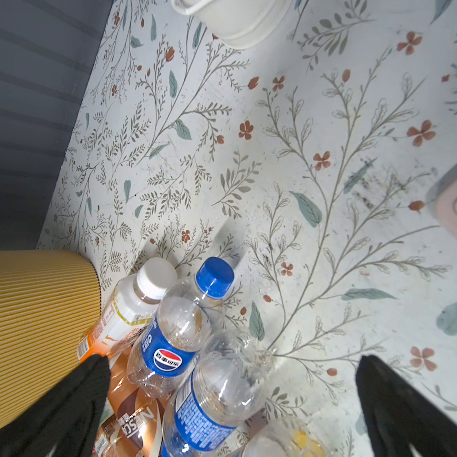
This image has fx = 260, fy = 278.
Counting only the direction the gripper points, the brown bottle near (131,423) is ahead of the jaw tips by 9.1 cm.
Getting the TCP in line with the brown bottle near (131,423) takes 10.5 cm to the left and 21.0 cm down.
Distance from the fingertips to the Pepsi bottle near (169,347): 15.4 cm.
